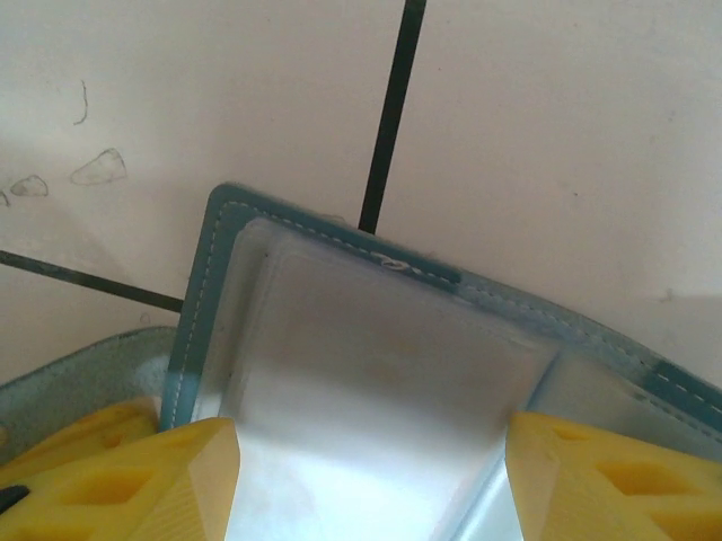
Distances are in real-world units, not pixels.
the point at (413, 58) ↔ the point at (230, 460) distance ... 8.8 cm
depth to the point at (413, 58) ... 8.6 cm
sensor-to-point at (230, 460) distance ... 9.0 cm
point-to-point distance the point at (37, 337)–the point at (300, 177) ... 9.1 cm
the point at (37, 337) distance from viewpoint ... 12.4 cm
depth reading for the point at (360, 253) ... 9.6 cm
